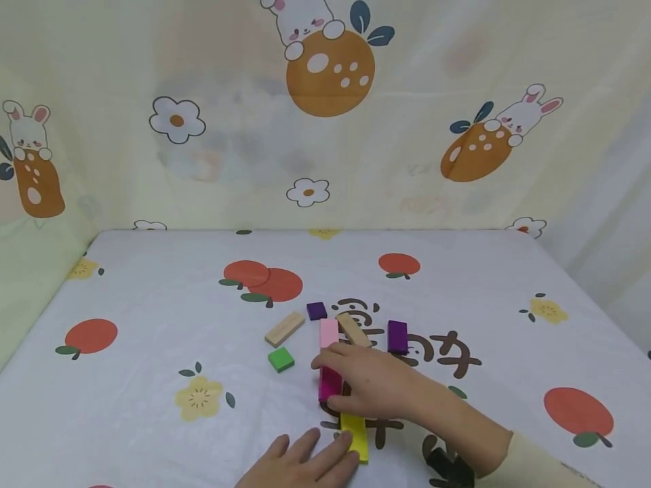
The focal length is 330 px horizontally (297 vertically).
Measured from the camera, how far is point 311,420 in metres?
0.451

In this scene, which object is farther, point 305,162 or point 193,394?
point 305,162

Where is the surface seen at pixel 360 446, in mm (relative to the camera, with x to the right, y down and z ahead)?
(41, 278, 421)

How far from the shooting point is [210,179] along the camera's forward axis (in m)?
0.636

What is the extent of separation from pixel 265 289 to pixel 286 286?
0.041 meters

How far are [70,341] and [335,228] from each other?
577 millimetres

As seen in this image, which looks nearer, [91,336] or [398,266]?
[91,336]

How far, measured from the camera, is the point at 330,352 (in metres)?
0.440

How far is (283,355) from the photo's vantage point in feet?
1.668

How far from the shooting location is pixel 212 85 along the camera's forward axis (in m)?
0.498

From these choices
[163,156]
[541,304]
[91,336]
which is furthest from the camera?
[541,304]

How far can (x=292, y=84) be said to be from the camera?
1.696 feet

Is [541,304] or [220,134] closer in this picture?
[220,134]

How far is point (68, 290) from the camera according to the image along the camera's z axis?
57.1 cm

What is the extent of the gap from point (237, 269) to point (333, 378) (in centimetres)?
31.9

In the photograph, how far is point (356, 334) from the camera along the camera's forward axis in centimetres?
55.5

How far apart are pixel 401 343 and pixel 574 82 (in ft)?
1.795

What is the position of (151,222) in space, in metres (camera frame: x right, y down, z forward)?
(-0.399, -0.056, 0.718)

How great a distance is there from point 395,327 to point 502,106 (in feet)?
1.507

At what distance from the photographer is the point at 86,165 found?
57.4 cm

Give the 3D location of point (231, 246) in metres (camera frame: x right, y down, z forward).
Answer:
(-0.211, 0.005, 0.727)

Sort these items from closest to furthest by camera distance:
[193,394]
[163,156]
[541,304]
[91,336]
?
[193,394]
[91,336]
[163,156]
[541,304]

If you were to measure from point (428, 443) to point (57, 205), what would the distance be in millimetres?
717
